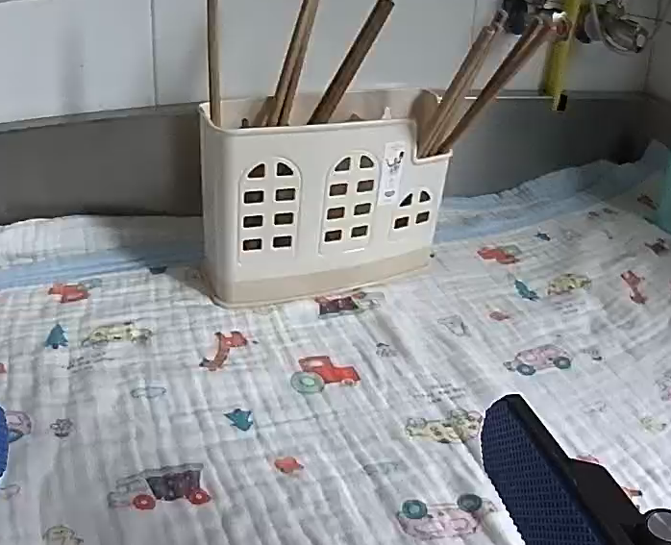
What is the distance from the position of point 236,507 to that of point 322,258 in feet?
0.69

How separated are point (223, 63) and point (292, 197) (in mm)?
173

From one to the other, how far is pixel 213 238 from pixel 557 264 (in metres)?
0.32

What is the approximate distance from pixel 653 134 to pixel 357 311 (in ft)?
1.78

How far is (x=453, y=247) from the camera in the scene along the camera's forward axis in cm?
54.8

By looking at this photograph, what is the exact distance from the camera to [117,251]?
0.48m

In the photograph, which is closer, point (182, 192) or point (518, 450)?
point (518, 450)

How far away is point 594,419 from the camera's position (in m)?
0.37

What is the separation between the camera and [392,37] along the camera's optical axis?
0.55m

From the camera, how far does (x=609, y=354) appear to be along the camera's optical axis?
1.405 ft

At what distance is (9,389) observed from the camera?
1.107 ft

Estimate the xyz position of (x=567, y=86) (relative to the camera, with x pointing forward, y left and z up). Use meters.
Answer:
(0.670, -0.294, 0.221)

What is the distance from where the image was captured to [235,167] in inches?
15.05

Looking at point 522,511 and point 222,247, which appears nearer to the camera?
point 522,511

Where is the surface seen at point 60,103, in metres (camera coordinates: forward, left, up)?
(0.456, 0.235, 0.146)

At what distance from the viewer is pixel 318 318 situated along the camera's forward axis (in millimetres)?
441

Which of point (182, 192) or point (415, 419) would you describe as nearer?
point (415, 419)

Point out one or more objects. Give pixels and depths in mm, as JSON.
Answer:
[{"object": "printed cloth", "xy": [198, 476], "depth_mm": 308}, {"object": "cream utensil holder", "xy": [320, 210], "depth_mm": 425}]
